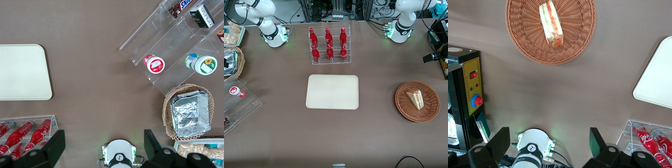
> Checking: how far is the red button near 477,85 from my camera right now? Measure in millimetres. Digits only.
563
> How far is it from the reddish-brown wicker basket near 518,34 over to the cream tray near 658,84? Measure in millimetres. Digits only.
583
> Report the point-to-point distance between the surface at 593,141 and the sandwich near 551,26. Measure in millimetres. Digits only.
347
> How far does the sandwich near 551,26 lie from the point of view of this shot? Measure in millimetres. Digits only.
387
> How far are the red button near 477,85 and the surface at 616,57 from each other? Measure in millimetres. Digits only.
576
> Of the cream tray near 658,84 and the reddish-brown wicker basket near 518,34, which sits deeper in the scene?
cream tray
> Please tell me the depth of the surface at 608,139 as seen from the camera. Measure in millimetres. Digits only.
706
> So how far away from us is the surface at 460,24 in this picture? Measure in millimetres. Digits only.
511
